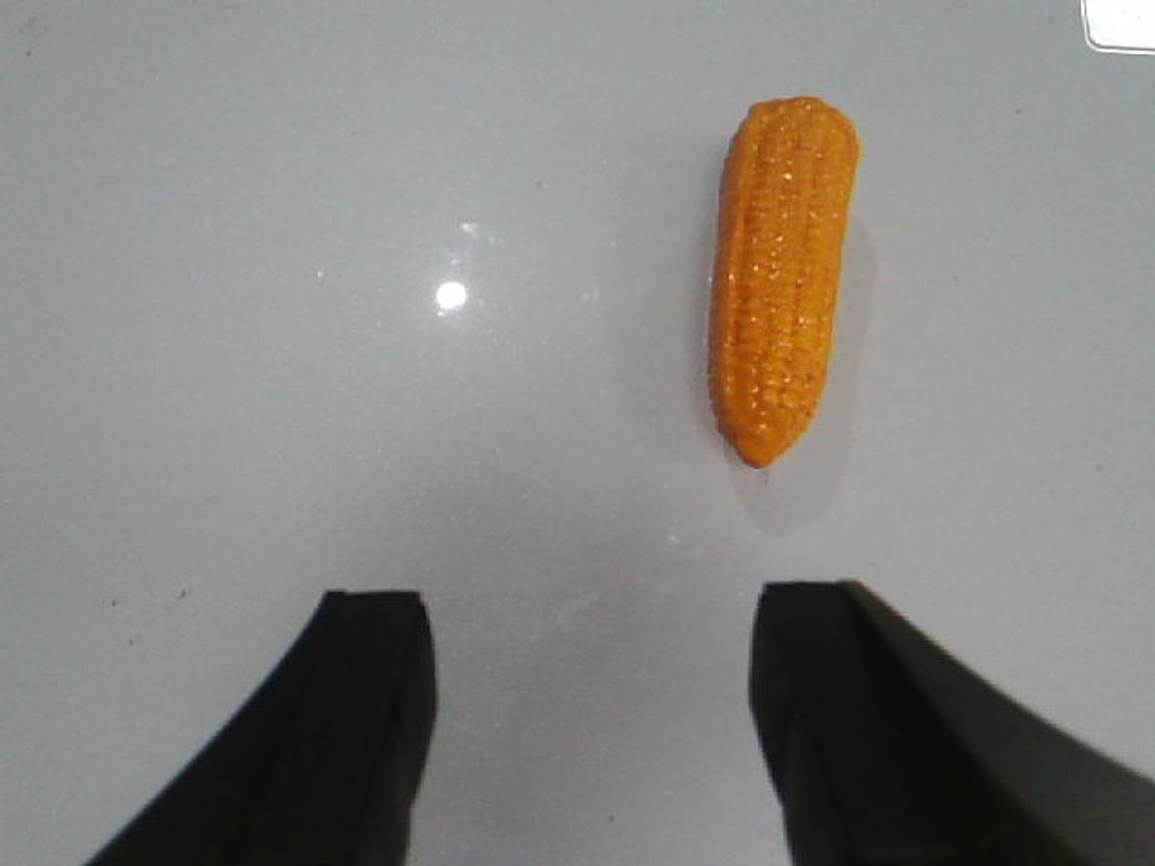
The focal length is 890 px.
the corn real width ... 4.0 cm
longest extent of the corn ... 12.9 cm
the corn distance from viewpoint ... 30.0 cm
